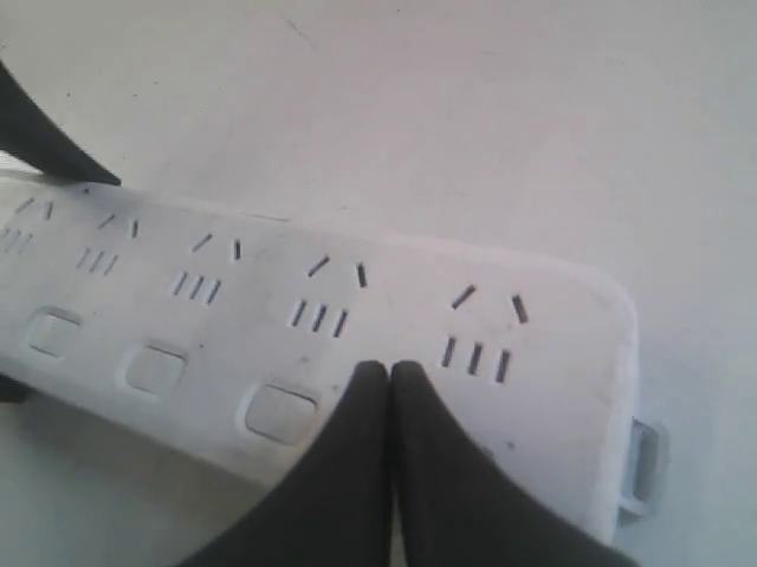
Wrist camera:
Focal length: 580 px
> The power strip @ (356, 308): how do the jaws need to move on all three axes to get there? Measure in cm. No need to be exact.
Left by 0 cm / up by 1 cm / forward by 2 cm.
